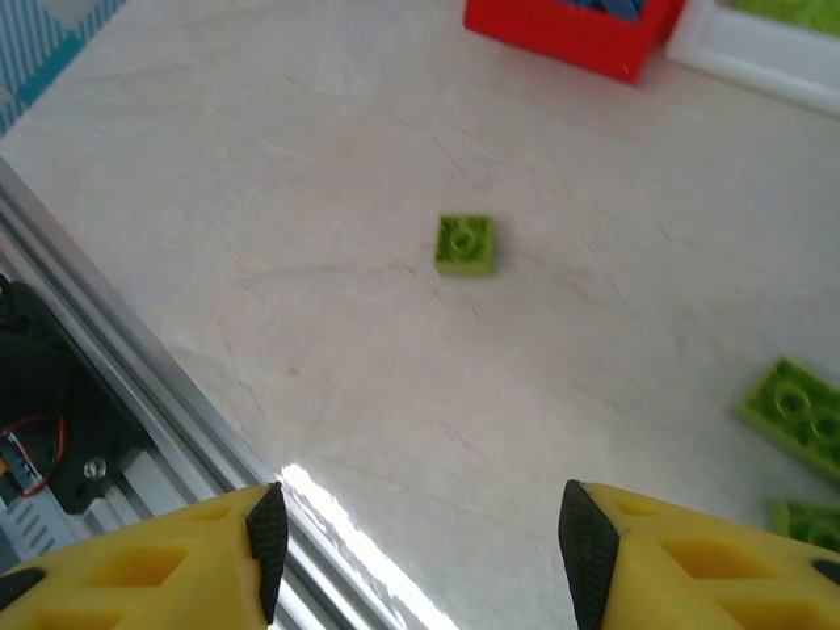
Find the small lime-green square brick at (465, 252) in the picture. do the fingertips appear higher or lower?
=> Lower.
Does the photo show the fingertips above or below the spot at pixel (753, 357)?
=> Below.
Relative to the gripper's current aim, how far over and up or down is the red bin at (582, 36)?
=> Right: 9.4 centimetres and up: 8.8 centimetres.
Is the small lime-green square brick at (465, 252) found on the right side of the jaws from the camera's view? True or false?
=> True.
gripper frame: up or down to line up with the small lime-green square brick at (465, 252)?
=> Down.
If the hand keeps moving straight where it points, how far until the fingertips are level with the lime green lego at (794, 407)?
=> About 12.3 centimetres.
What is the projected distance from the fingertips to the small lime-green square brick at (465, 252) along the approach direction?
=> About 21.4 centimetres.
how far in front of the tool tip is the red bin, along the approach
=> About 26.9 centimetres.
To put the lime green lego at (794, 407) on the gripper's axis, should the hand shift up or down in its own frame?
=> Down.
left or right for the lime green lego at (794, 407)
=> Right.
